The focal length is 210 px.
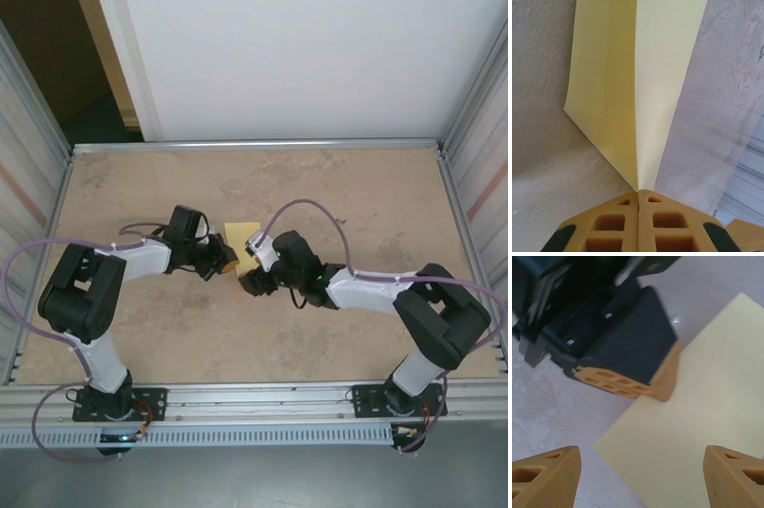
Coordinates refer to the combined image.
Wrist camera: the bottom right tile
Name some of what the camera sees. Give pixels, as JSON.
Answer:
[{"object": "narrow rectangle", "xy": [710, 408]}]

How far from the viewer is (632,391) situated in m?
0.13

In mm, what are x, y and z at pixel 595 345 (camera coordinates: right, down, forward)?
(-20, -17, 96)

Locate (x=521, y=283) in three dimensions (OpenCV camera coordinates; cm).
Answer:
(-3.8, -3.2, 6.7)

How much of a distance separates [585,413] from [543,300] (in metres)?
0.13

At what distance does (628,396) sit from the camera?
0.14 m

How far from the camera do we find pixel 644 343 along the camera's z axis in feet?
0.36

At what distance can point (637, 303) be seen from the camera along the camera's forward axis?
0.360 ft

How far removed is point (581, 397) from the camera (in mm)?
198

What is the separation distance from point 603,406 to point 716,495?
0.423 feet

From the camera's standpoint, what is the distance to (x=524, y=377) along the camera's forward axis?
0.715 feet

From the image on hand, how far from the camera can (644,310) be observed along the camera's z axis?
0.11 m

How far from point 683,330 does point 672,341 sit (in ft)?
0.34

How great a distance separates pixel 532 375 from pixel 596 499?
13.9cm

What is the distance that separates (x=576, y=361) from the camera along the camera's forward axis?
97 mm

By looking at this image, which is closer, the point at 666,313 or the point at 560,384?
the point at 666,313

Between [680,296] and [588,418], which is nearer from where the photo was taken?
[588,418]

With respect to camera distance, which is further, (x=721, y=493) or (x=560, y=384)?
(x=560, y=384)
